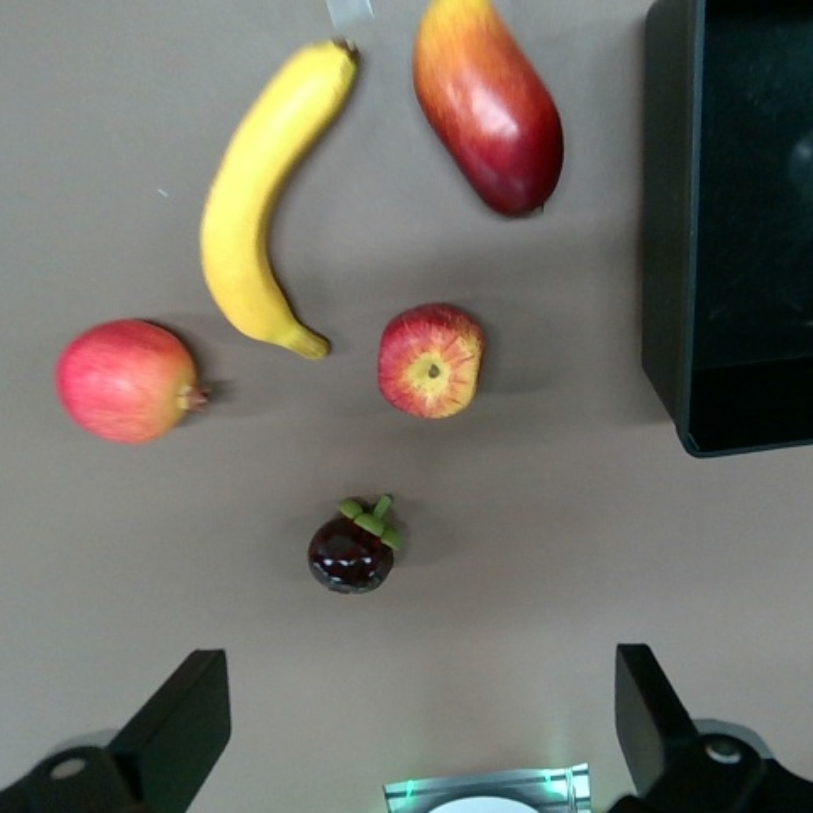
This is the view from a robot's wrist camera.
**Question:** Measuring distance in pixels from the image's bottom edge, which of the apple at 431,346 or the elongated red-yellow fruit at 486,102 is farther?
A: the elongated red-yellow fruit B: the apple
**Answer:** A

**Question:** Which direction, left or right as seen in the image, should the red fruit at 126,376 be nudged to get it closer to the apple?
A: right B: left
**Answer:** A

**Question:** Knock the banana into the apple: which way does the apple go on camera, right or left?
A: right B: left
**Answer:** A

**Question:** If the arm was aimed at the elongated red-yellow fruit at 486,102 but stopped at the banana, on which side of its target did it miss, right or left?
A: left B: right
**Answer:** A

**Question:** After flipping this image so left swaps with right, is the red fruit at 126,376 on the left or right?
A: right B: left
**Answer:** A

